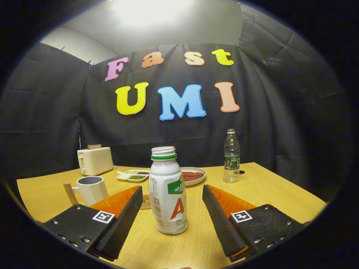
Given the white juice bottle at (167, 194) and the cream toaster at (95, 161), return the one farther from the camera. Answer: cream toaster
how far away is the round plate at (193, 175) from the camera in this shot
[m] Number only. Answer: 0.481
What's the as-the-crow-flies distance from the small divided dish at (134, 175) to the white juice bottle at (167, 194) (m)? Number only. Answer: 0.463
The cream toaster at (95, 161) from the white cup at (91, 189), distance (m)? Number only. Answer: 0.422
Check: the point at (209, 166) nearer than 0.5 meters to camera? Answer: nope
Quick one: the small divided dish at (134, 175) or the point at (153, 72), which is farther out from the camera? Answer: point at (153, 72)
